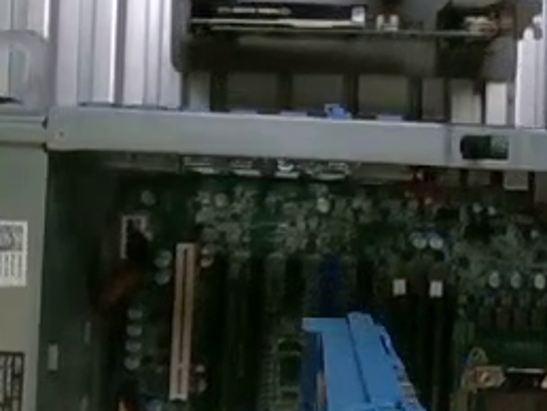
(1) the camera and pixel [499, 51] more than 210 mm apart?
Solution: Yes.
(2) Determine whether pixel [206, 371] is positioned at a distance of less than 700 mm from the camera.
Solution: Yes.
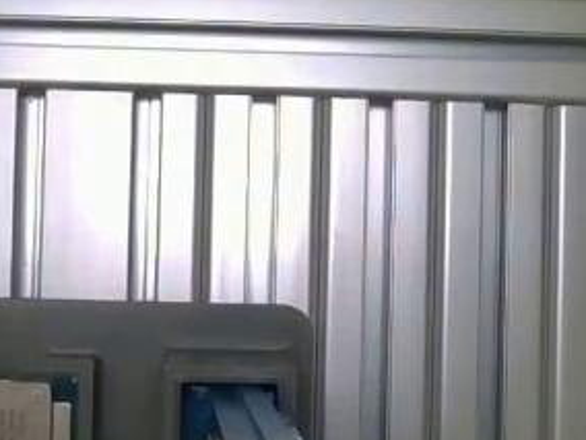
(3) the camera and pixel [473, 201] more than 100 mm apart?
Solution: Yes.
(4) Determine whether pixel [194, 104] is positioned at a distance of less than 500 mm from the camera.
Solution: Yes.
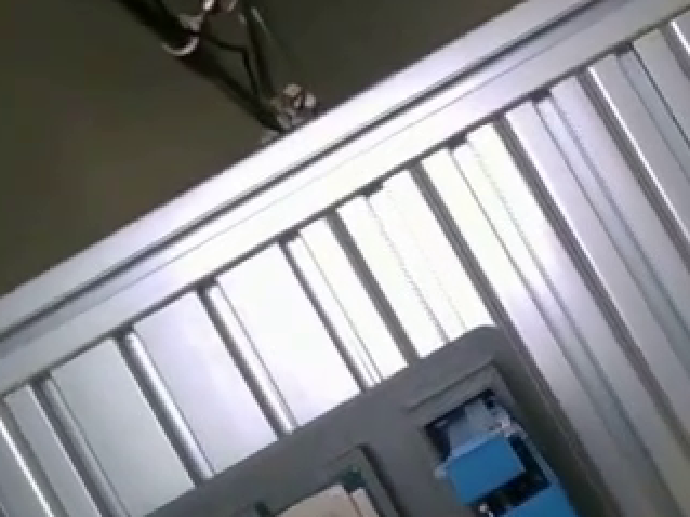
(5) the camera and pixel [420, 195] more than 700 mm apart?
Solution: No.
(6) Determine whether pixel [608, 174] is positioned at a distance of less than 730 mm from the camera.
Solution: Yes.
